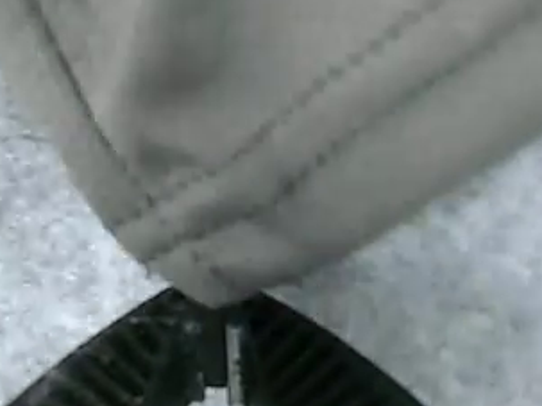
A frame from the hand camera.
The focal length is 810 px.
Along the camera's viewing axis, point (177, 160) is 4.5 inches out.
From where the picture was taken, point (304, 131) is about 4.4 inches away.
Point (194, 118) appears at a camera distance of 4.5 inches.
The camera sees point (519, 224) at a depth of 5.0 inches.
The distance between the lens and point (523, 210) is 4.9 inches.
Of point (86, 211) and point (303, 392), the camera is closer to point (303, 392).
